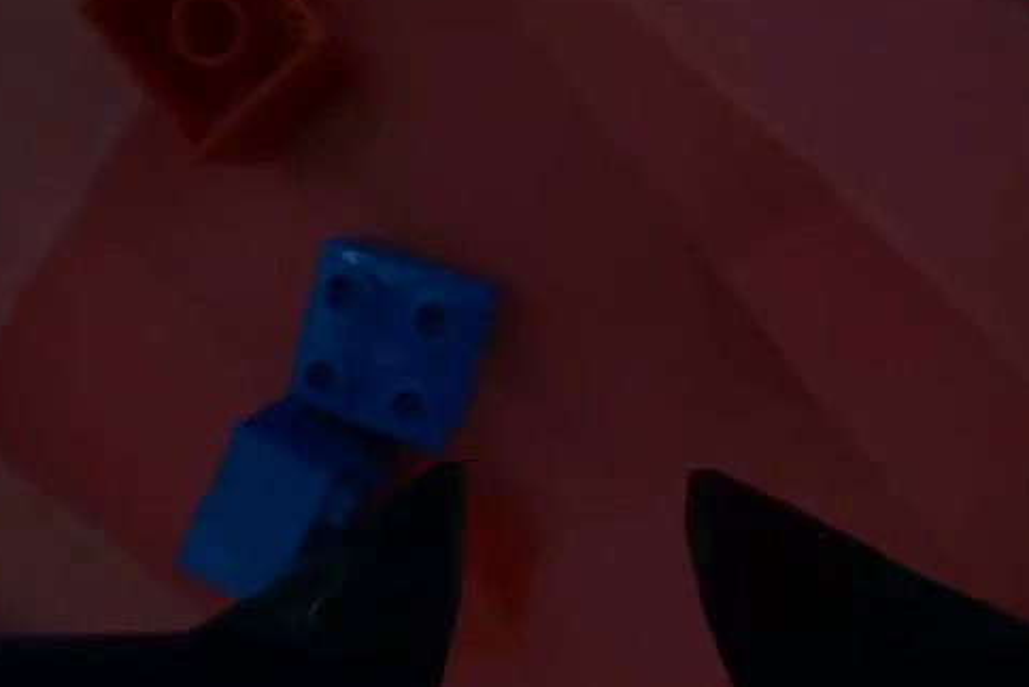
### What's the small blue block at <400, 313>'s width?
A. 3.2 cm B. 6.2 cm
A.

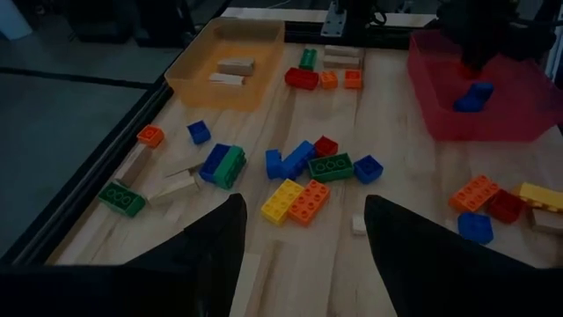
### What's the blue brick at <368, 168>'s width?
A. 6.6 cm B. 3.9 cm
B.

